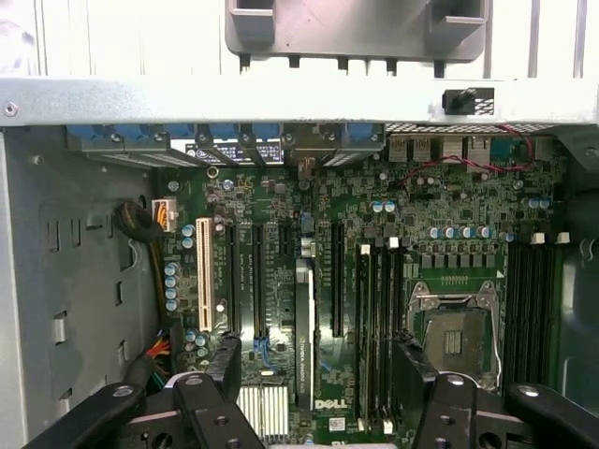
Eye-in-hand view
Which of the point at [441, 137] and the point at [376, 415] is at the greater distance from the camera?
The point at [376, 415]
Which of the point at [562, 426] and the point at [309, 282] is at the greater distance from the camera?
The point at [309, 282]
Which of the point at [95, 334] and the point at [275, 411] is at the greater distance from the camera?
The point at [275, 411]
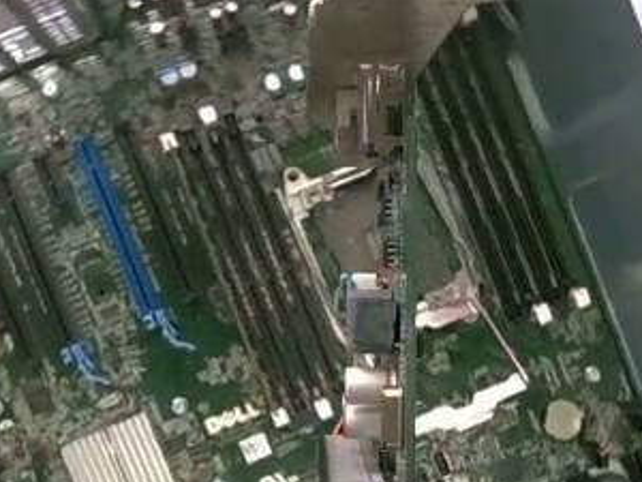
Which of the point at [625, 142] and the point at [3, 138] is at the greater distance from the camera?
The point at [3, 138]
